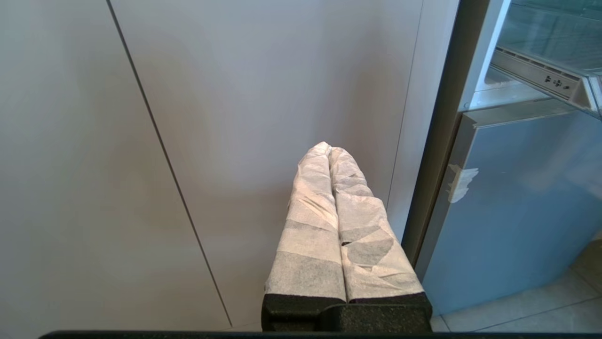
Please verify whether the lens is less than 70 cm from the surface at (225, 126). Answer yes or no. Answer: yes
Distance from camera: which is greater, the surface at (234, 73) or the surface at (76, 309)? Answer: The surface at (76, 309) is further.
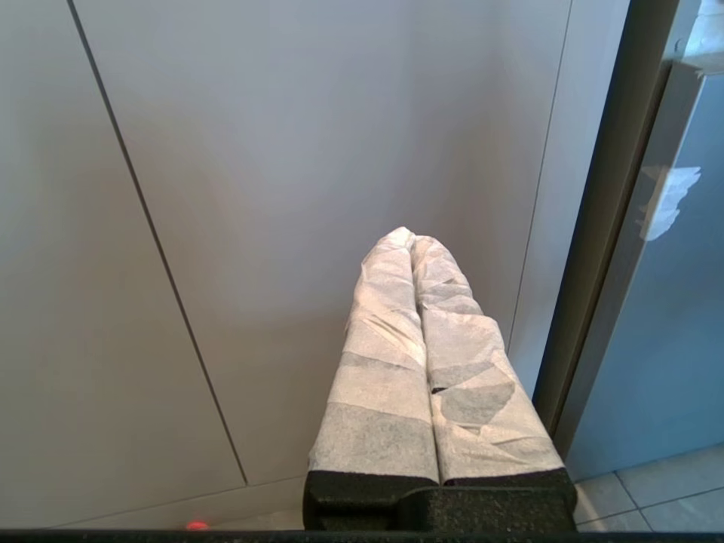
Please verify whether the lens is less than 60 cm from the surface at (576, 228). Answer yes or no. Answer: no
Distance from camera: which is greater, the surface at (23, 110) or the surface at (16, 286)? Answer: The surface at (16, 286) is further.
